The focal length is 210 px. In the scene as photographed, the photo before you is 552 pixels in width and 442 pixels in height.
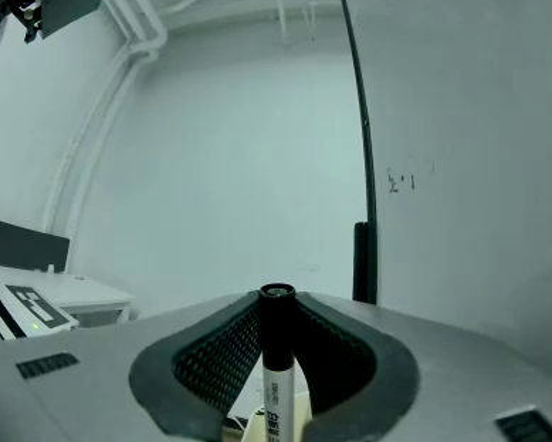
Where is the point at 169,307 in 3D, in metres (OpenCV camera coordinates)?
(-0.713, 0.607, 1.363)

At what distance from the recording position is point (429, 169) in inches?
4.41

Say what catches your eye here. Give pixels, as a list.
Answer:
- whiteboard marker (276, 388)

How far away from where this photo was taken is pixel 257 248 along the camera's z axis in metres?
1.36

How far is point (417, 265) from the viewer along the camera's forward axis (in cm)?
12.6

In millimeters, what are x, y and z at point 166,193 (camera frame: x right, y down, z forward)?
(-837, -187, 1530)

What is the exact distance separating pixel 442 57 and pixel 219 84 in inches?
81.30

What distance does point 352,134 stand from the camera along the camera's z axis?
1410 mm

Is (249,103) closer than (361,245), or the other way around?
(361,245)

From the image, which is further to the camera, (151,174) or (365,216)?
(151,174)

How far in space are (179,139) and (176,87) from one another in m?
0.69

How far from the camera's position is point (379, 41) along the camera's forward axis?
0.539 ft

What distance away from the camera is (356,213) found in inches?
51.46

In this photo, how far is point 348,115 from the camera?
1.44m

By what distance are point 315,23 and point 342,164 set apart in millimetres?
1756

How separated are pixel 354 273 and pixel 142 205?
1.75 meters

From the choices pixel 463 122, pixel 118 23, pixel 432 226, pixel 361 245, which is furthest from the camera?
pixel 118 23

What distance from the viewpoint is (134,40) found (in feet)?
4.62
